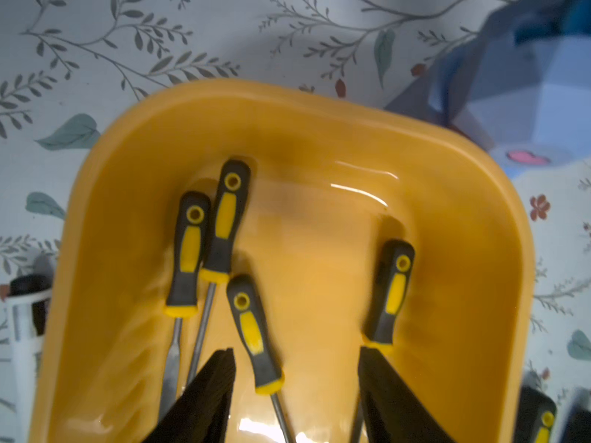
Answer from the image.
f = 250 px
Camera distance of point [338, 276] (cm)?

around 15.1 centimeters

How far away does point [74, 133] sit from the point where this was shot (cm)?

around 13.3 centimeters

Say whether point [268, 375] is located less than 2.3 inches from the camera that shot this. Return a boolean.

false

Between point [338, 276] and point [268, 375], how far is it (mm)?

around 64 millimeters

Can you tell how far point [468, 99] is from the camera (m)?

around 0.085 meters

